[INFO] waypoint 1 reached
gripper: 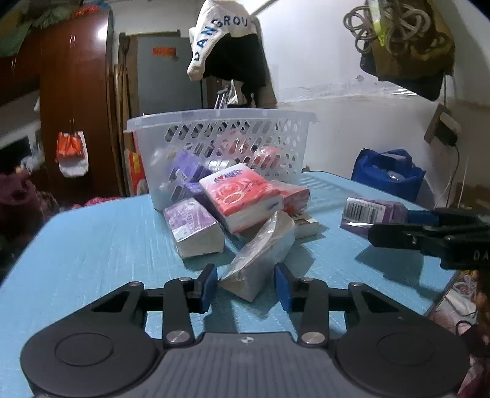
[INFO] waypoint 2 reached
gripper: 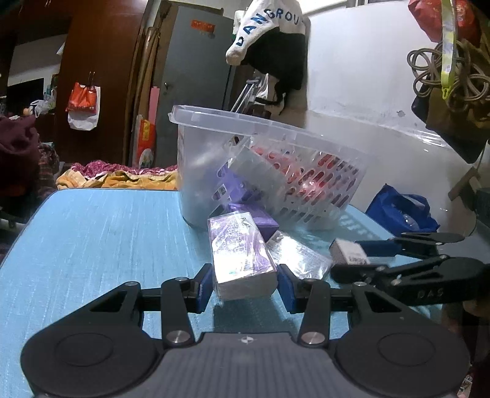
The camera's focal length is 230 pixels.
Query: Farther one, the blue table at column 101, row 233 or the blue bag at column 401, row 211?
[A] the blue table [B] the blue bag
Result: [B] the blue bag
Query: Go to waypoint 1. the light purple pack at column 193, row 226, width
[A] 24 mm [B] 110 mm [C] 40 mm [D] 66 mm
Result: [C] 40 mm
